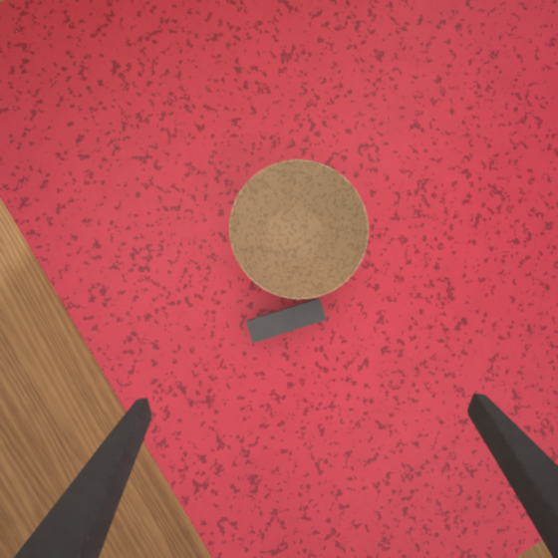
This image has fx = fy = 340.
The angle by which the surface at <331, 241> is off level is 43°.
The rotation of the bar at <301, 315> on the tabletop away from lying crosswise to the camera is 17°.
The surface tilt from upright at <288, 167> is 23°.
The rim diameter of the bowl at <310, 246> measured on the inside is 136 mm.
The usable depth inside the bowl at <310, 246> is 47 mm.
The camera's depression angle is 86°.
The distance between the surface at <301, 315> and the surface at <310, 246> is 79 mm.
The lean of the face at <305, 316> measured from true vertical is 90°.
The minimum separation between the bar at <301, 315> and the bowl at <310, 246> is 17 mm.
